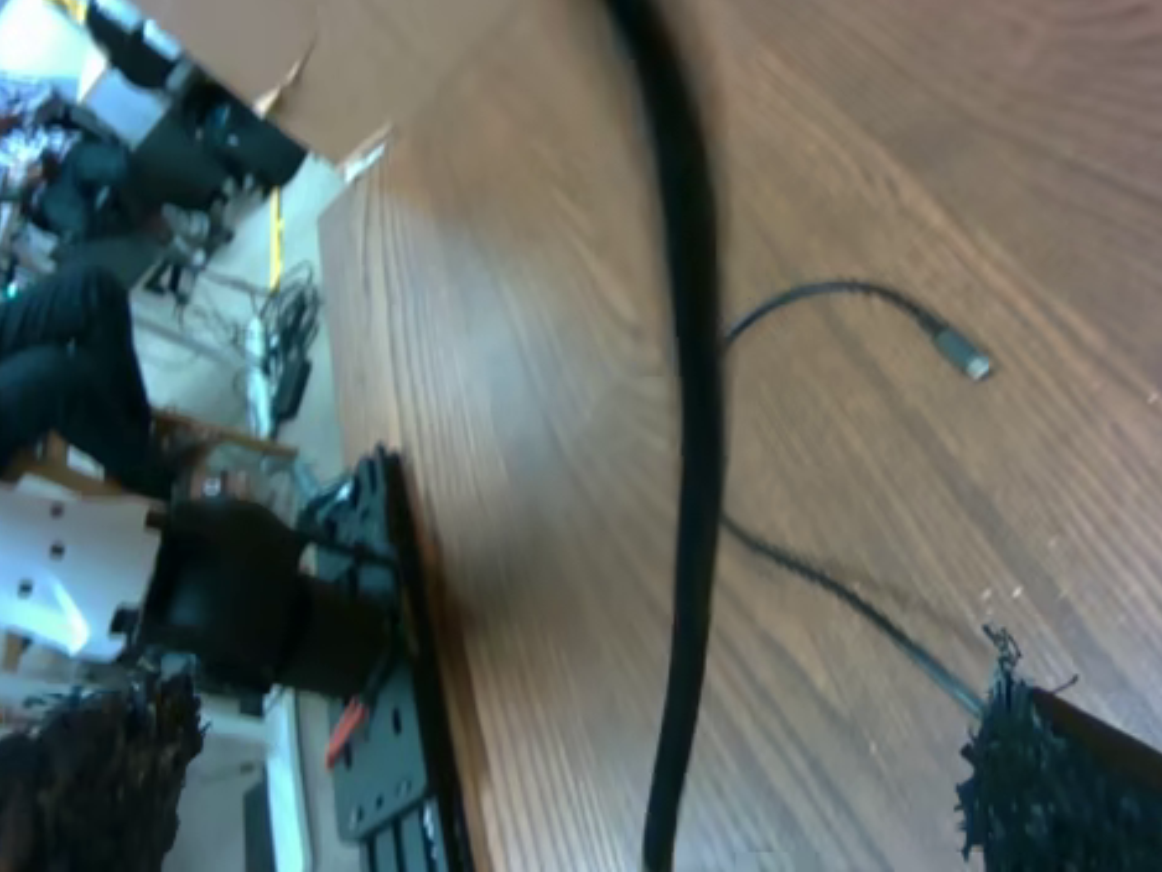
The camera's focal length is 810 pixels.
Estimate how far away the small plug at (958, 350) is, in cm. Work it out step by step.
Real size ~ 3.0 cm
Edge pixels: (938, 330), (985, 377)
Apparent size = sqrt((985 - 938)**2 + (377 - 330)**2) = 66 px
Distance from the camera = focal length * real size / apparent size = 810 * 3.0 / 66 = 36.8 cm
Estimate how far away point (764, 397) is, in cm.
40.8
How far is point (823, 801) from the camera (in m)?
0.310
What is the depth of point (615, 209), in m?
0.548
